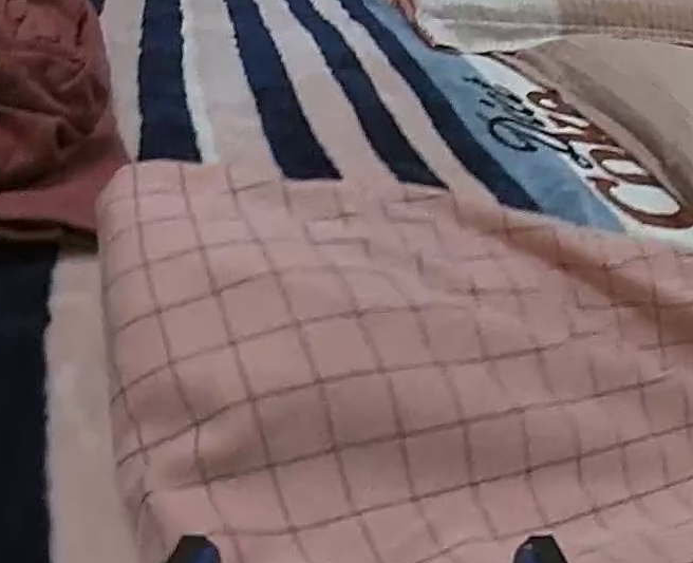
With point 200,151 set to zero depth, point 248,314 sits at -0.162 metres.
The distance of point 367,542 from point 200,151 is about 0.237 metres.
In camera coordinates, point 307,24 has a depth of 0.557 metres.
